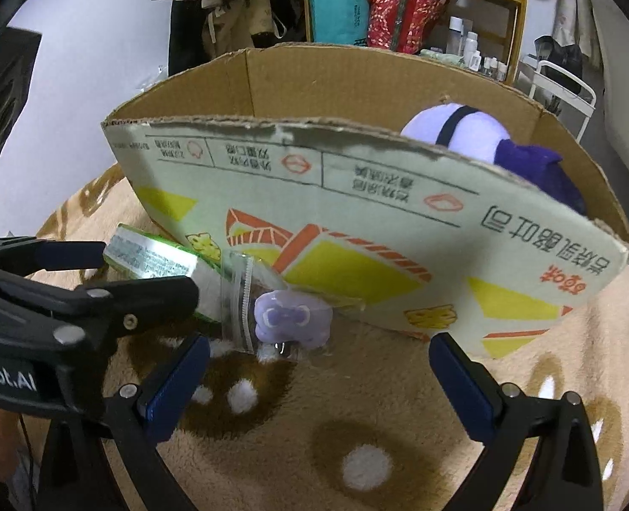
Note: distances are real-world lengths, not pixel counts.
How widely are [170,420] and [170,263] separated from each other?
73 millimetres

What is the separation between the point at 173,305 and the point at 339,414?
96 mm

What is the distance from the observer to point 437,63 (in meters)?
0.131

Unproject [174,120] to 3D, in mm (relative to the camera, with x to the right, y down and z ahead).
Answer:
(-48, -46, 71)

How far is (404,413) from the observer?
11.4 cm

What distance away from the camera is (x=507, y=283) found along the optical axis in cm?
7.4

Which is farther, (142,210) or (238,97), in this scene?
(142,210)

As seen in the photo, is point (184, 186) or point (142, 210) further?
point (142, 210)

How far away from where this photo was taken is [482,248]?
68 millimetres

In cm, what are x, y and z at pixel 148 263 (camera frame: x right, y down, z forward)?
(-8.5, 0.4, 11.4)

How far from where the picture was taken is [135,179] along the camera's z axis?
114mm

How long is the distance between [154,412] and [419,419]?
124 millimetres

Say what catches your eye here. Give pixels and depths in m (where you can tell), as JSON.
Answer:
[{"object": "small purple plush charm", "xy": [293, 319], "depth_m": 0.122}, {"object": "clear zip bag", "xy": [244, 304]}]

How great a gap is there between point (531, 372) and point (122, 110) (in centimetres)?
29.3

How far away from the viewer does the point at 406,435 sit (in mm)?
107

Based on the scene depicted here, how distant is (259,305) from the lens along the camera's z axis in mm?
131

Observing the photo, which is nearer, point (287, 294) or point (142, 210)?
point (287, 294)

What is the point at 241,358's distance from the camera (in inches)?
5.40
